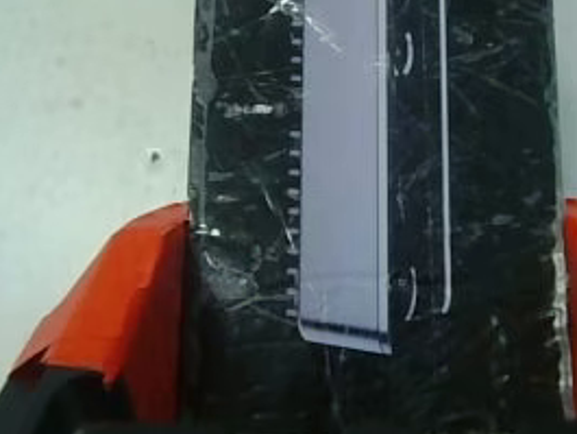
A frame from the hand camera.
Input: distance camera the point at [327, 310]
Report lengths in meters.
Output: 0.103
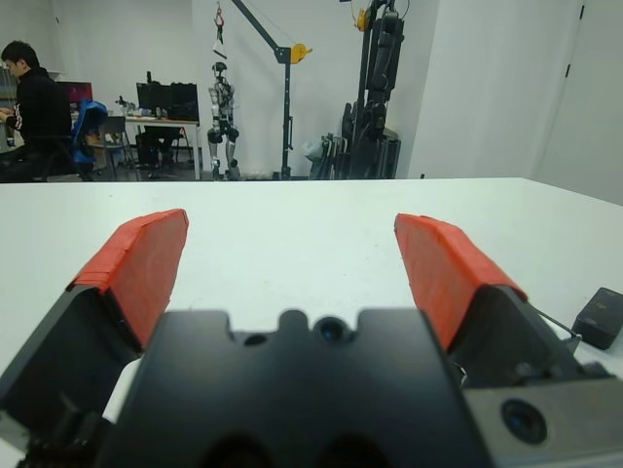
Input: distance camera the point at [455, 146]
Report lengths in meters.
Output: 2.044
